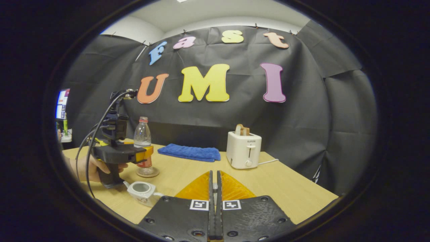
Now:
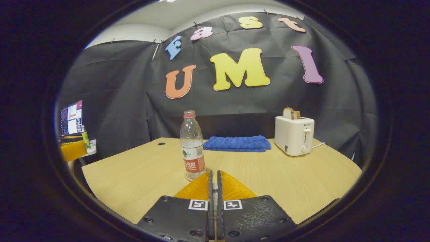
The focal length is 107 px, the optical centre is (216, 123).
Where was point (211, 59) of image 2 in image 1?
[182, 71]
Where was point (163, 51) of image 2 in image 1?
[146, 54]
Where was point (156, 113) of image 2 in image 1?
[126, 114]
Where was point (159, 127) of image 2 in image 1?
[127, 128]
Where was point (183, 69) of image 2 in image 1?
[157, 76]
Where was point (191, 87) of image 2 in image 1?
[160, 95]
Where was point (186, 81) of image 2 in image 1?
[157, 88]
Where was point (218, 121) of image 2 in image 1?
[177, 130]
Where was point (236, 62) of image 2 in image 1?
[203, 76]
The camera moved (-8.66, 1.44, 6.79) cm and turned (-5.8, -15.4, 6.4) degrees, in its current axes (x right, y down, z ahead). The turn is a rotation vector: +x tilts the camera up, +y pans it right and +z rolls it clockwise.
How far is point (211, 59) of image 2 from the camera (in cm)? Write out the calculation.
In image 1: (182, 71)
Lens distortion: too large to triangulate
Estimated depth ≈ 68.1 cm
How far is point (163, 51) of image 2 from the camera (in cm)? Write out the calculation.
In image 1: (146, 54)
Lens distortion: too large to triangulate
Estimated depth ≈ 91.3 cm
